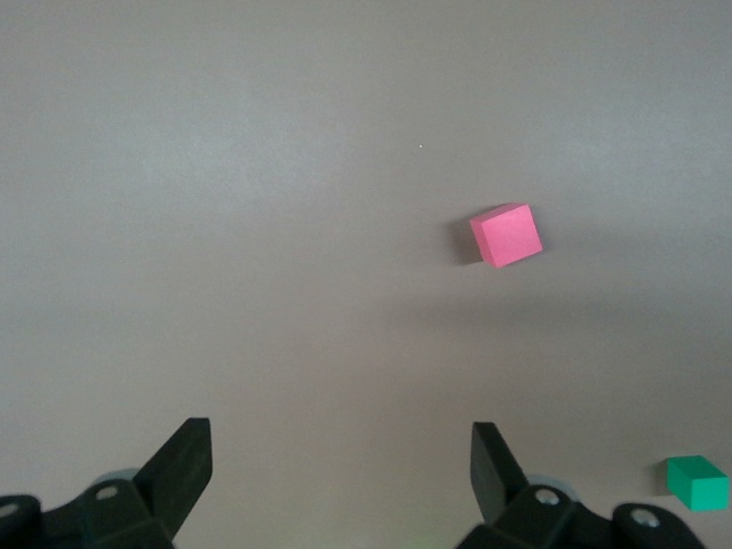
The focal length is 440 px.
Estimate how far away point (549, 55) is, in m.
0.540
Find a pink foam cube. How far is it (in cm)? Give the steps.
Location: (507, 235)
Edges: (479, 244), (535, 224)
Apparent size = sqrt((535 - 479)^2 + (244 - 224)^2) = 59 px
Real size: about 6.9 cm
Depth = focal length * real size / apparent size = 440 * 6.9 / 59 = 51.5 cm
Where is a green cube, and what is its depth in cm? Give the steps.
Location: (698, 483)
Edges: (698, 455), (698, 510)
Apparent size = 510 - 455 = 55 px
Real size: about 7.4 cm
Depth = focal length * real size / apparent size = 440 * 7.4 / 55 = 59.2 cm
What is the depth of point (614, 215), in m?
0.576
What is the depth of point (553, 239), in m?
0.582
